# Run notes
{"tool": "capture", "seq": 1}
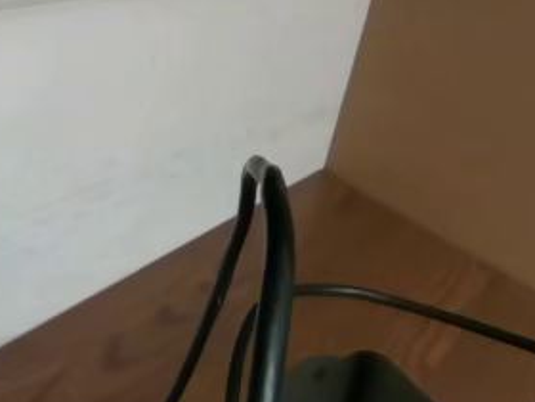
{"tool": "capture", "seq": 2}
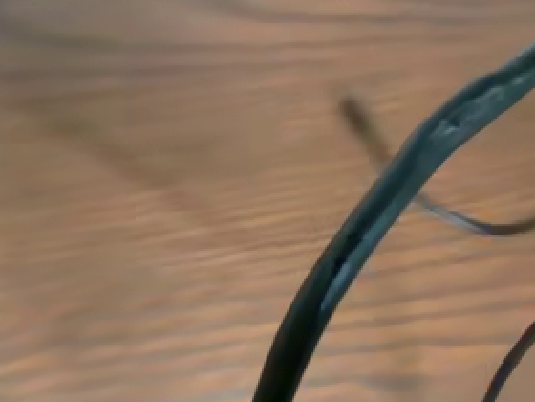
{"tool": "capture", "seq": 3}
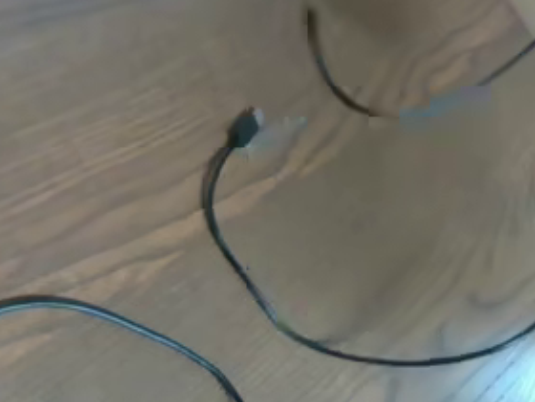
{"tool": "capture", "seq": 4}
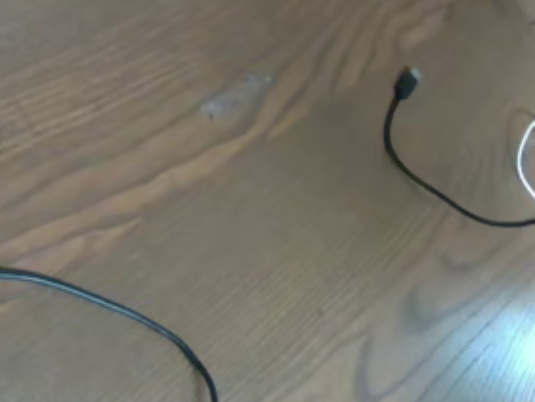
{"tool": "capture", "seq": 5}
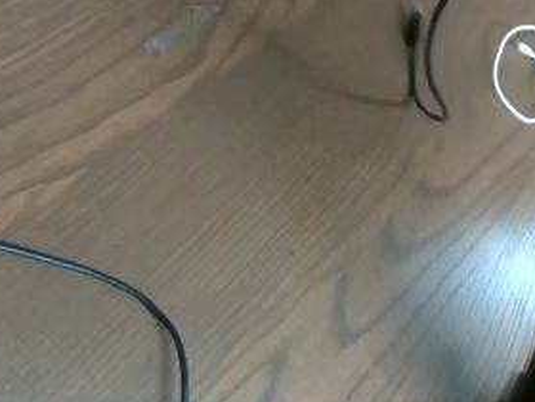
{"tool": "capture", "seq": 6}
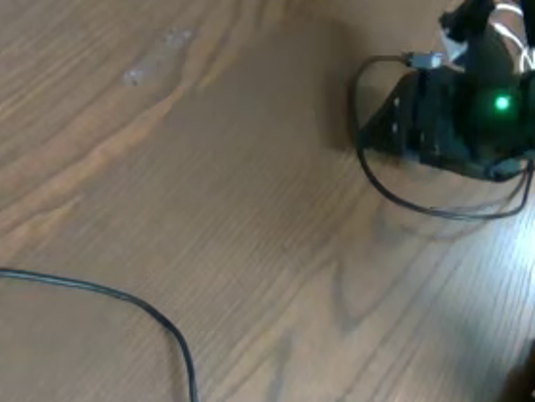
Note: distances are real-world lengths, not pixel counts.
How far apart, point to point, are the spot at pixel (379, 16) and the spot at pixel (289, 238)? 29.4cm
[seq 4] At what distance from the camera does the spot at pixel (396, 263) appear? 55.4cm
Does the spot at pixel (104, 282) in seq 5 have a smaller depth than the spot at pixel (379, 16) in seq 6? yes
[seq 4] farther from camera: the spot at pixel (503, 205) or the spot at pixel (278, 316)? the spot at pixel (503, 205)
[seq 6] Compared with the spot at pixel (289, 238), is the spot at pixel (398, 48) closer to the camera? no
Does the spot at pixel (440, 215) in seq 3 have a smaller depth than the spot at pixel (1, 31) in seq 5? no
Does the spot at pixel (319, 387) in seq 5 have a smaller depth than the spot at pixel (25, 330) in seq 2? no
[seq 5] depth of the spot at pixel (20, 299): 35.5cm
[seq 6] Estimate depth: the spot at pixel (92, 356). 39.6cm
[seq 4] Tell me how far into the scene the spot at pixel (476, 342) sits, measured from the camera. 57.9cm
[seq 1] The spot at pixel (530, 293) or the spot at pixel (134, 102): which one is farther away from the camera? the spot at pixel (530, 293)
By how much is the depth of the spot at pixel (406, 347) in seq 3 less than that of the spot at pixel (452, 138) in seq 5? 8.5cm
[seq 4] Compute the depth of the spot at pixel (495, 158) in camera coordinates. 69.4cm
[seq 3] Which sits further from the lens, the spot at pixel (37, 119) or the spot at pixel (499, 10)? the spot at pixel (499, 10)
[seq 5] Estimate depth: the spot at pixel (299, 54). 54.0cm
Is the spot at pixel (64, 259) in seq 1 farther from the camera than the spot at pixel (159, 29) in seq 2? yes
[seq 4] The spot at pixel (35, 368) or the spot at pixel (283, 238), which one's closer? the spot at pixel (35, 368)
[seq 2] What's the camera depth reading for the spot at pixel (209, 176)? 33.5cm
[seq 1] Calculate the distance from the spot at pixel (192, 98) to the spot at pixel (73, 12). 20.5cm
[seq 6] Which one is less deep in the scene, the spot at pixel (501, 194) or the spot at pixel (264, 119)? the spot at pixel (264, 119)
